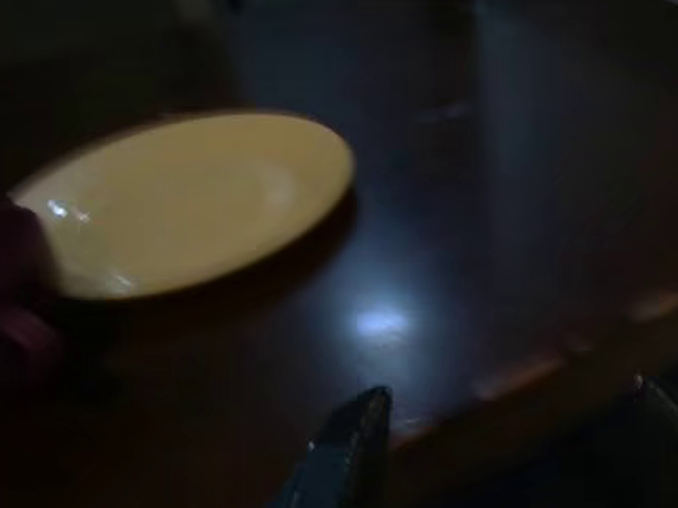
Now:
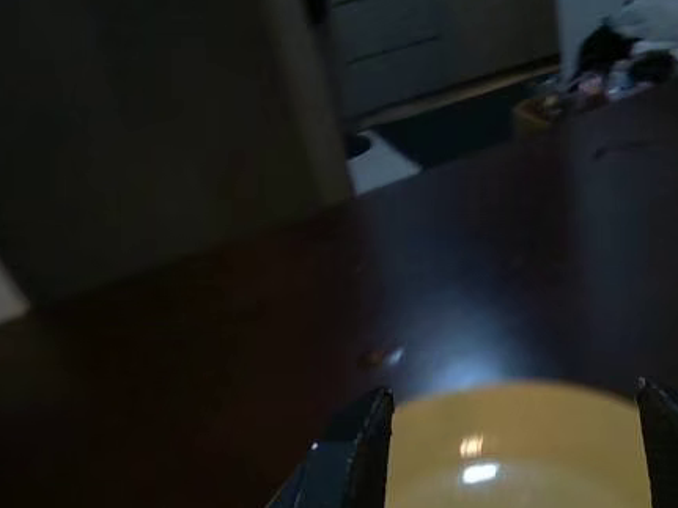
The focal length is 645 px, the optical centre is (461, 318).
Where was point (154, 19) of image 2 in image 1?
out of view
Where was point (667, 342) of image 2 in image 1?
[365, 92]
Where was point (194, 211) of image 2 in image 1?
[74, 41]
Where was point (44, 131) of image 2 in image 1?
out of view
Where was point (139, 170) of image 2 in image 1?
out of view
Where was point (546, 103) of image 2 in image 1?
out of view
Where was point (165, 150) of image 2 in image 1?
out of view
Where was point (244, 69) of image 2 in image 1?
out of view
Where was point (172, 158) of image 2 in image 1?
out of view
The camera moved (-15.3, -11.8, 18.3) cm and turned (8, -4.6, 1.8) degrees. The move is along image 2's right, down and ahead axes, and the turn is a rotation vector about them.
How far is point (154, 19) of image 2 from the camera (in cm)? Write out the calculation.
In image 1: out of view, so can't triangulate
Depth: about 86.5 cm
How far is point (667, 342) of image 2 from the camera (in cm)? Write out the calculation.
In image 1: (365, 92)
Lens distortion: small
Corrected for the turn = (365, 92) rotated by (-8, 4.6, -1.8) degrees = (415, 193)
Disparity in x = 415 - 667 = -252 px
Pixels from centre = 415 - 461 = -46 px
Depth = (focal length * move right - pixels from centre * move ahead) / disparity = (645 * (-15.3) - (-46) * 18.3) / (-252) = (-9868.5 - (-841.8)) / (-252) = -9026.7 / (-252) = 35.8 cm
